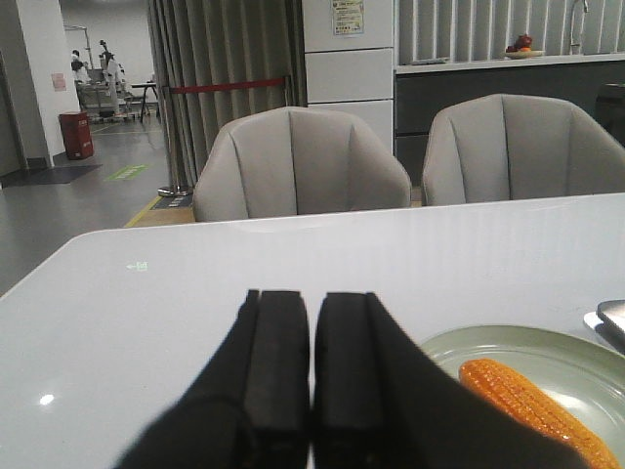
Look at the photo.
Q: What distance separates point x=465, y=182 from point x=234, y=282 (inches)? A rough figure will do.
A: About 29 in apart.
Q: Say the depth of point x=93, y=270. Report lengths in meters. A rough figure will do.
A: Roughly 0.69 m from the viewpoint.
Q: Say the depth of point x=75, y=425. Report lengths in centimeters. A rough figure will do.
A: Depth: 39 cm.
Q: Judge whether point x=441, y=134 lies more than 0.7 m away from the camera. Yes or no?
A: yes
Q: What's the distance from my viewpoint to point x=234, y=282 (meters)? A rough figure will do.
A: 0.63 m.
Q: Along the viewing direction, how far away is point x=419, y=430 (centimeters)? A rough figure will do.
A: Looks like 6 cm.
